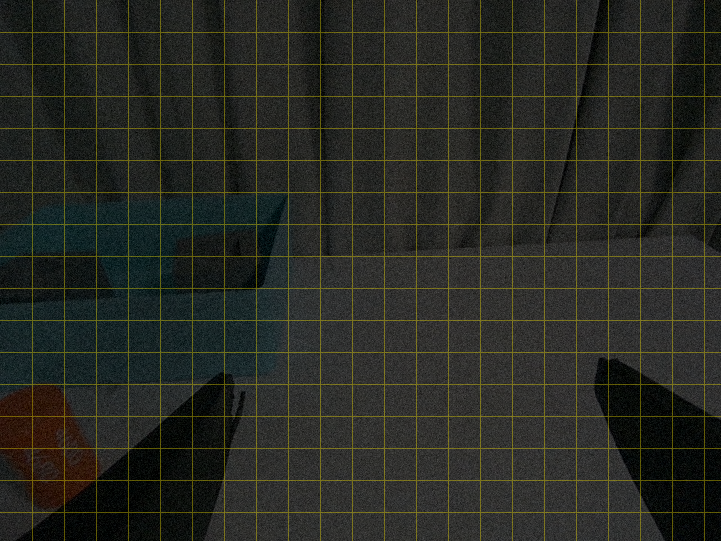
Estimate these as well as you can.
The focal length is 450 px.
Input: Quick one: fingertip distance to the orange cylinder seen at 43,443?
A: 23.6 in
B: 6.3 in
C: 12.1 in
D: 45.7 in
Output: C
